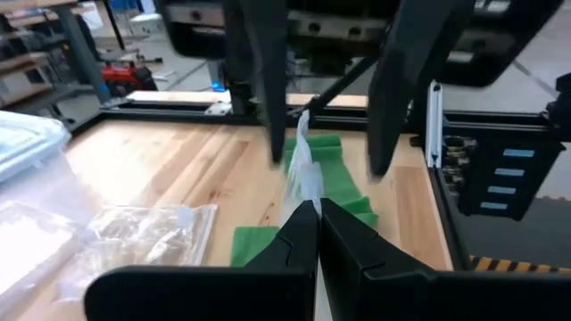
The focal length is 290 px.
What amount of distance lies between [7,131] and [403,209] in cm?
49.2

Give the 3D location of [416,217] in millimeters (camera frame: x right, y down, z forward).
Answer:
(170, 72, 380)

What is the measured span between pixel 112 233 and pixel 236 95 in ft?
1.166

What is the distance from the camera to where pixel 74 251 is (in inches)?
14.39

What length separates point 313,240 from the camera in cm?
7.2

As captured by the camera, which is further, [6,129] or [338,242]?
[6,129]

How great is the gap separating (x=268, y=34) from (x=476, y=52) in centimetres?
10.7

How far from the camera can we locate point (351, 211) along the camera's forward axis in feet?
1.245

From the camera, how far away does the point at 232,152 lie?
0.545 meters

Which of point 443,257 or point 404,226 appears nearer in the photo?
point 443,257

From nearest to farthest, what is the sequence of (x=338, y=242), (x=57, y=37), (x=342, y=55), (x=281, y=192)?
(x=338, y=242) → (x=342, y=55) → (x=281, y=192) → (x=57, y=37)

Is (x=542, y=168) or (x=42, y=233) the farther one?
(x=542, y=168)

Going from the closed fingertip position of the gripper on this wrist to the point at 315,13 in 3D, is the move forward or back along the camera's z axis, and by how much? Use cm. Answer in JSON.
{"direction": "forward", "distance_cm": 2.6}

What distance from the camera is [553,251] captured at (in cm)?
114.9

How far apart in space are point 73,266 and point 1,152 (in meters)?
0.152

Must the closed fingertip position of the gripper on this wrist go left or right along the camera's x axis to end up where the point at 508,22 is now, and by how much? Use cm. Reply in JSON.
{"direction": "right", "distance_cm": 9.0}

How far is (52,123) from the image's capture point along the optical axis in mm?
329

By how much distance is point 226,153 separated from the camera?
54.1 centimetres

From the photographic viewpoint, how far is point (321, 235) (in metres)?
0.089

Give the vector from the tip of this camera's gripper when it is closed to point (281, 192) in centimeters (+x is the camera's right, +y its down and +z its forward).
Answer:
(-1.9, 2.6, 33.0)

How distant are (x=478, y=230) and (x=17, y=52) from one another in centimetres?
323.3

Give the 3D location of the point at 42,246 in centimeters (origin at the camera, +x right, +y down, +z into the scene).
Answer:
(-30.5, 10.5, 35.5)

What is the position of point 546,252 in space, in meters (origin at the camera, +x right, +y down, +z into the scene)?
(1.040, 0.363, 1.147)

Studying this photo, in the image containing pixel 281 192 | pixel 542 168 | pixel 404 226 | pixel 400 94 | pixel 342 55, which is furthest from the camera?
pixel 542 168

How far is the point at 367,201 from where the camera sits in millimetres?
386

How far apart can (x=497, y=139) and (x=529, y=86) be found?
2.752 metres

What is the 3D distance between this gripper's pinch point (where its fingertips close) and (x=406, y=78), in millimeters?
64
